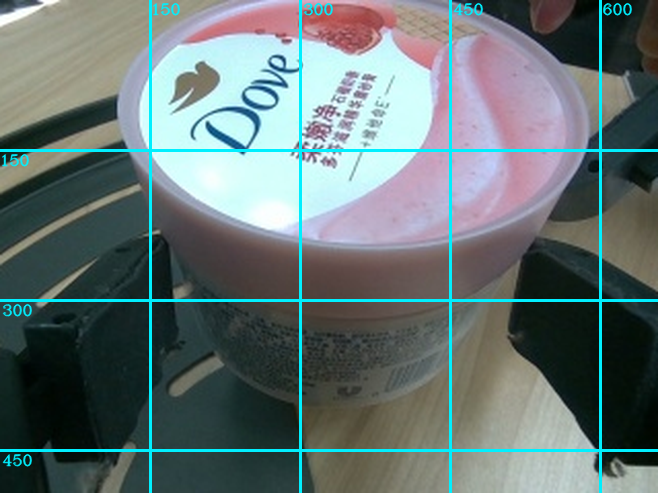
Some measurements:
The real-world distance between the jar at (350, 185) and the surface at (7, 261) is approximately 213 mm.
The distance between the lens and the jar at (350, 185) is 68 mm.
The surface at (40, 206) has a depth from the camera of 231 mm.
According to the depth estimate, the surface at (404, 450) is 159 mm from the camera.
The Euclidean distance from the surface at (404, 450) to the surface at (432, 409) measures 19 mm.
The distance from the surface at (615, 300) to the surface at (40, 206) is 258 mm.
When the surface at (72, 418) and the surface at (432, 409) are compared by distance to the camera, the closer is the surface at (72, 418).
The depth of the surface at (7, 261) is 208 mm.
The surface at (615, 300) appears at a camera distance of 68 mm.
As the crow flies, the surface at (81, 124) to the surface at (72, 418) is 211 mm.
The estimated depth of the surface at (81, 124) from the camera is 230 mm.
